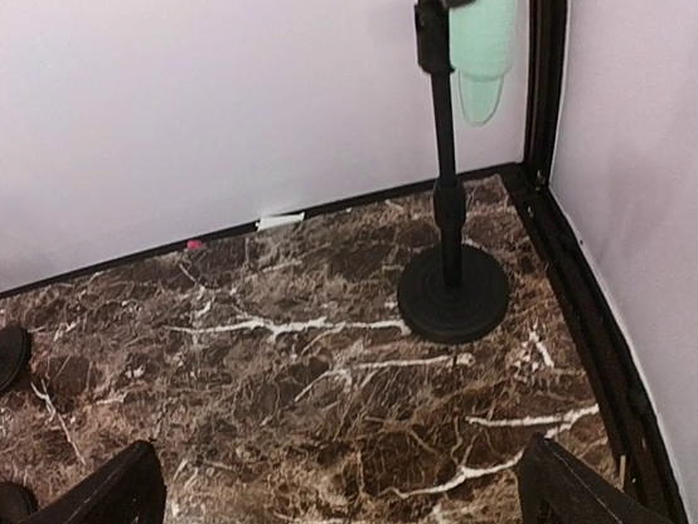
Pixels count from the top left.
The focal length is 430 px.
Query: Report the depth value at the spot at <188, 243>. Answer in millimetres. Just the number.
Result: 550
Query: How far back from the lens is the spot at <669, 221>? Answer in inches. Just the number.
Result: 11.2
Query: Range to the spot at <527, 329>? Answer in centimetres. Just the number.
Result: 37.5
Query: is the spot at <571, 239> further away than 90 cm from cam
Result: no
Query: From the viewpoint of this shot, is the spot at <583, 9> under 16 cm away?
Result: no
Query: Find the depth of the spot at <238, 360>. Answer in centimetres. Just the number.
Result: 42.1
